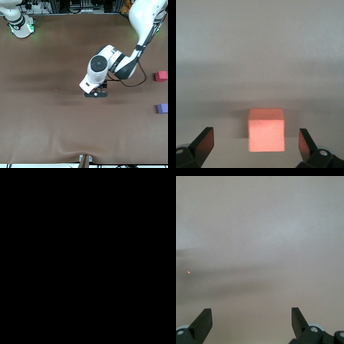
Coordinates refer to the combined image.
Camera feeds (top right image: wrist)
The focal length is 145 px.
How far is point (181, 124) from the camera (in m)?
0.30
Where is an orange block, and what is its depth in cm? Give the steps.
Location: (266, 130)
Edge pixels: (265, 108), (266, 151)
Span in the image = sqrt((266 - 265)^2 + (151 - 108)^2) = 43 px
True span ≈ 7.6 cm
Distance from the camera = focal length * true span / span in the image = 145 * 7.6 / 43 = 25.6 cm
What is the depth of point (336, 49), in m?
0.27
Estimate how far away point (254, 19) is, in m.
0.26
